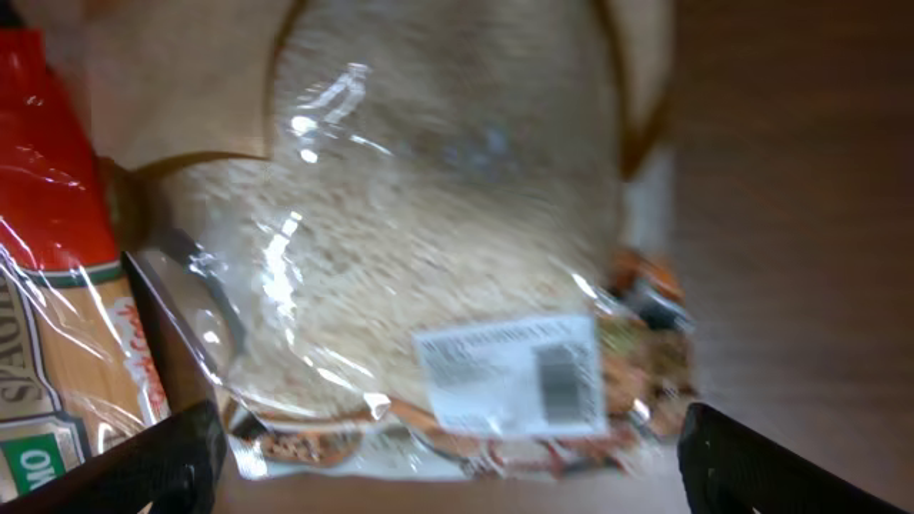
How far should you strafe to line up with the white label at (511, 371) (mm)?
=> 17 right
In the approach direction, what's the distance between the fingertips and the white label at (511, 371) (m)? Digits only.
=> 0.033
